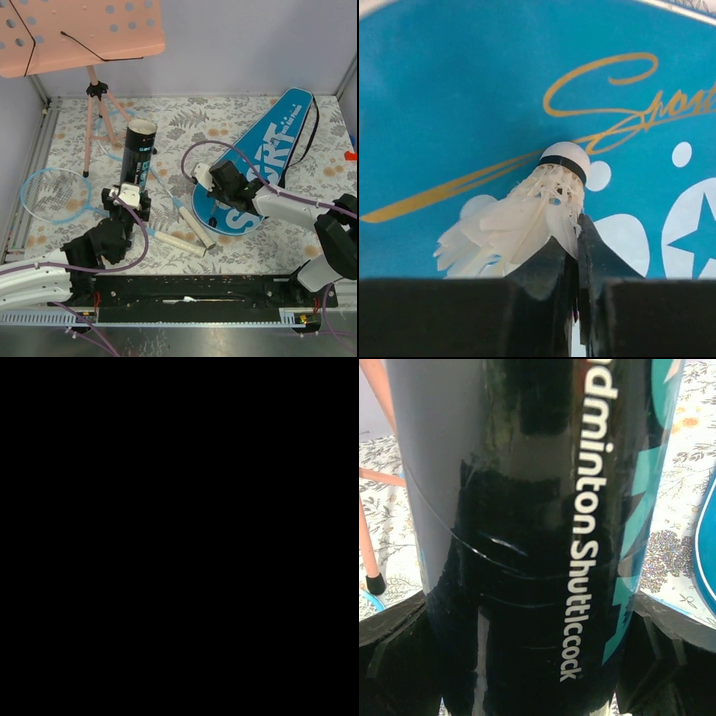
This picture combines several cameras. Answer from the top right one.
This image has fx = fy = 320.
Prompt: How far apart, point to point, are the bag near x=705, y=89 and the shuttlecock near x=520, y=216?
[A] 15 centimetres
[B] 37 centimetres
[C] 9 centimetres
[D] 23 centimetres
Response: A

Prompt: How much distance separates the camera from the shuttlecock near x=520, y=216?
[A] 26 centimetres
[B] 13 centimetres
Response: B

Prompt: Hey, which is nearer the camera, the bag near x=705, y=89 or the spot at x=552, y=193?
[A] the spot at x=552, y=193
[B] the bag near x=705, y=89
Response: A

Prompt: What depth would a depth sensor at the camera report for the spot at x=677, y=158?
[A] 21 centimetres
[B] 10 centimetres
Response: A

